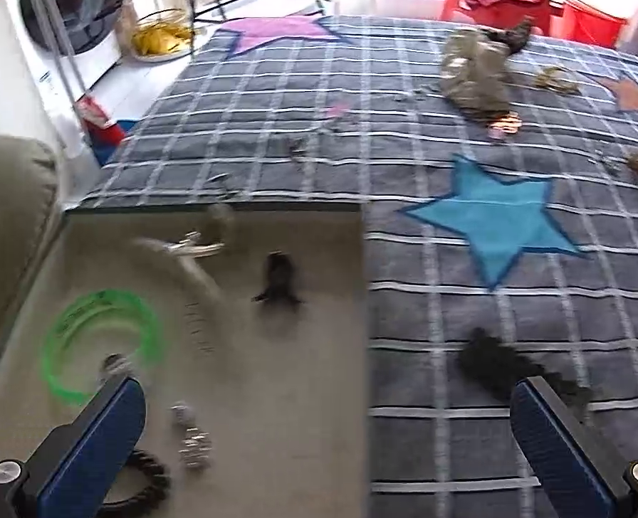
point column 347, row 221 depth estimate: 26 centimeters
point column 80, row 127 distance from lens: 122 centimeters
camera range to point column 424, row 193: 31 centimeters
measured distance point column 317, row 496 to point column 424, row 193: 22 centimeters
